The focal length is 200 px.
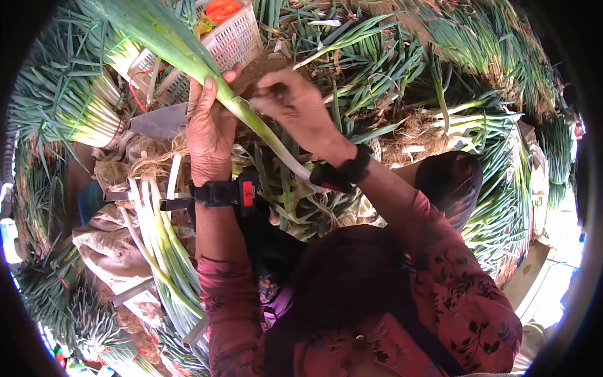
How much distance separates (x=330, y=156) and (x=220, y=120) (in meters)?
0.170

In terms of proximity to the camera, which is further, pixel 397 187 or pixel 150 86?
pixel 150 86

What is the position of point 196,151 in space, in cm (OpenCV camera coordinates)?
(-14.1, -5.0, 23.2)

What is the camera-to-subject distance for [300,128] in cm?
23.1

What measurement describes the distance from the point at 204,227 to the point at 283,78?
0.234 m

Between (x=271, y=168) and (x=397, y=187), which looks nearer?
(x=397, y=187)

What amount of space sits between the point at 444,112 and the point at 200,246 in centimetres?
94.0

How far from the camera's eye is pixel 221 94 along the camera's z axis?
0.760ft

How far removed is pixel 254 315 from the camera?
259mm

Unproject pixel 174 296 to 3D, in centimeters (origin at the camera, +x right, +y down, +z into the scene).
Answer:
(-45.5, 39.8, 51.4)

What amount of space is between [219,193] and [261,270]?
173mm

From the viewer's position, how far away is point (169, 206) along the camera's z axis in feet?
1.128

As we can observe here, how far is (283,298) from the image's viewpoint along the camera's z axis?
348mm

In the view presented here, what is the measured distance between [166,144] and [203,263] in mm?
580

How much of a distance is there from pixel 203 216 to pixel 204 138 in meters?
0.111

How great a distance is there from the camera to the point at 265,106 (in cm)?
23.1

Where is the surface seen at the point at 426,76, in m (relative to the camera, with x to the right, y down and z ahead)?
(0.713, -0.620, 0.790)

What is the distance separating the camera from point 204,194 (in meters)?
0.253

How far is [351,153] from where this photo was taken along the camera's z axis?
0.810ft

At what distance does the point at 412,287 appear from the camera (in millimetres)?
219
